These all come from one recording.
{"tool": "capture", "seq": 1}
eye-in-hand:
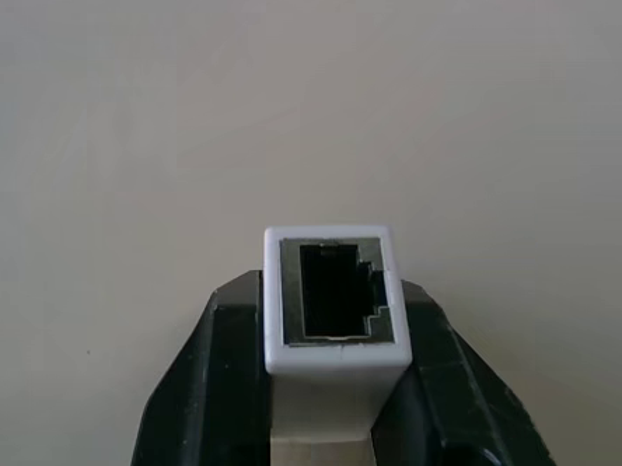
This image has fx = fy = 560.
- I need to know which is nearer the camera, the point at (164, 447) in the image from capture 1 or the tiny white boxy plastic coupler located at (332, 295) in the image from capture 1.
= point at (164, 447) in the image from capture 1
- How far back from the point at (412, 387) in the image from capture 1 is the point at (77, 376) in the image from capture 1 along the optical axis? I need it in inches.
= 1.0
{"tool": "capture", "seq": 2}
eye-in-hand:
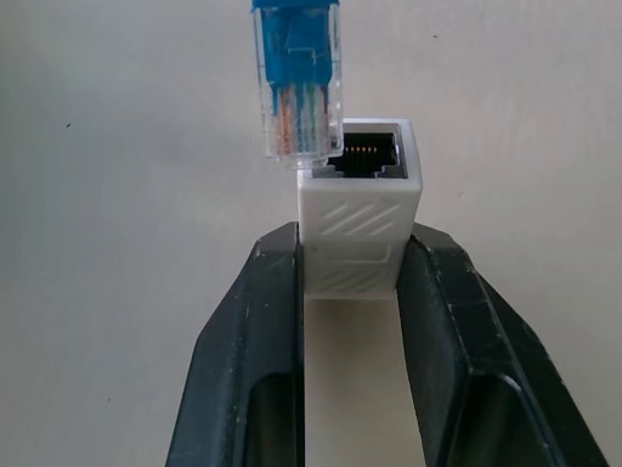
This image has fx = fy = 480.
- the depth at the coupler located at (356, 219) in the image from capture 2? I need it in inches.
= 3.2
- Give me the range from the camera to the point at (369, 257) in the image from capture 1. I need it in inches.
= 3.1
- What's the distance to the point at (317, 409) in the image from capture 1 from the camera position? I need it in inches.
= 3.0
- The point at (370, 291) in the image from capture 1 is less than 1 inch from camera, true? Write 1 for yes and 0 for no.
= 0
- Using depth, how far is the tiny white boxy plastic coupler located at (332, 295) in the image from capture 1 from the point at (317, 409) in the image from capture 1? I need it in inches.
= 0.7
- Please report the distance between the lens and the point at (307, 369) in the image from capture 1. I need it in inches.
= 2.7
